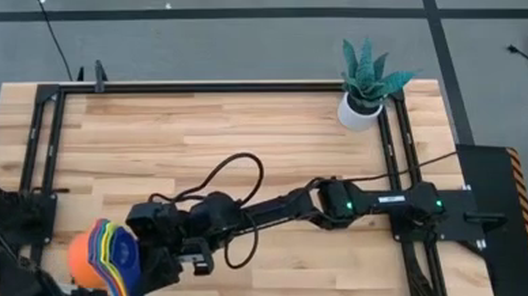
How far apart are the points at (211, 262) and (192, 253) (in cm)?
3.0
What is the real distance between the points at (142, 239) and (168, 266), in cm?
6.7
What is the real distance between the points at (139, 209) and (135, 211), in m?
0.007
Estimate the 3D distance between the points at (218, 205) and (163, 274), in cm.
13.2
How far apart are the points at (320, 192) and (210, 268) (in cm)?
29.5
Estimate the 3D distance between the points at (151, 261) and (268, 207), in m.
0.242
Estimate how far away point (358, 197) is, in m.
0.800
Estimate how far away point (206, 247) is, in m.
0.604
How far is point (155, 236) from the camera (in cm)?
65.1
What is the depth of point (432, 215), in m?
0.903
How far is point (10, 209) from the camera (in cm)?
87.1
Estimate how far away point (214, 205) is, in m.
0.675
